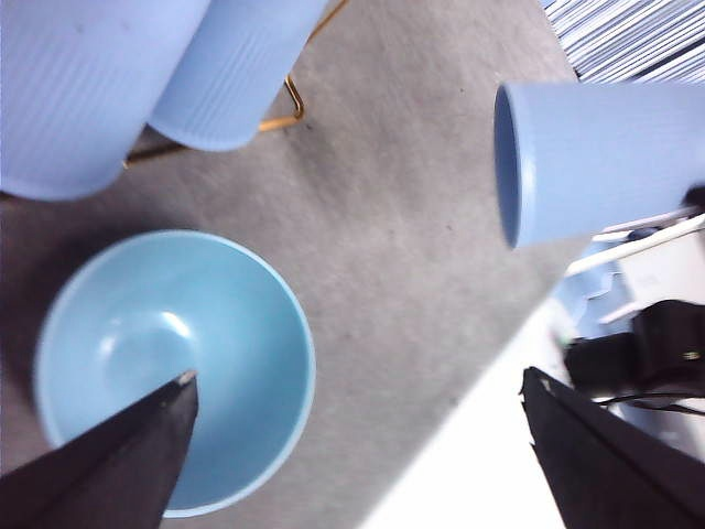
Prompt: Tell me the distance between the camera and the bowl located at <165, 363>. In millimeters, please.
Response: ~255 millimeters

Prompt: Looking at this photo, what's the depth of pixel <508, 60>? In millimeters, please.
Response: ~681 millimeters

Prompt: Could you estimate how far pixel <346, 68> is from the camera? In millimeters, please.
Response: ~442 millimeters

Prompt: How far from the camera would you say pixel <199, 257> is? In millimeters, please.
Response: ~246 millimeters

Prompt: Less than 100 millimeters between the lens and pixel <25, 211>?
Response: no

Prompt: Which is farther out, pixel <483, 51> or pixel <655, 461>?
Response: pixel <483, 51>

